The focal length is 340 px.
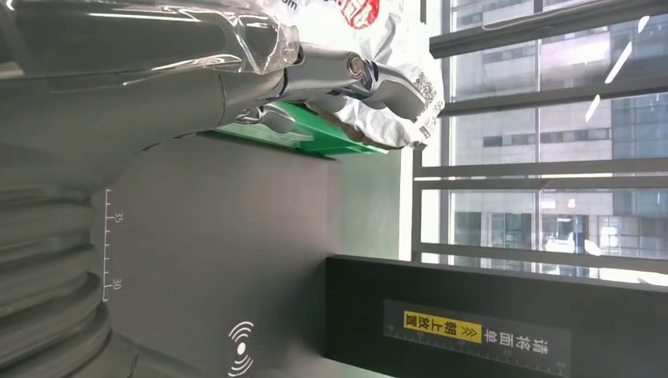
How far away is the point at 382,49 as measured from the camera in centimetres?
26.3
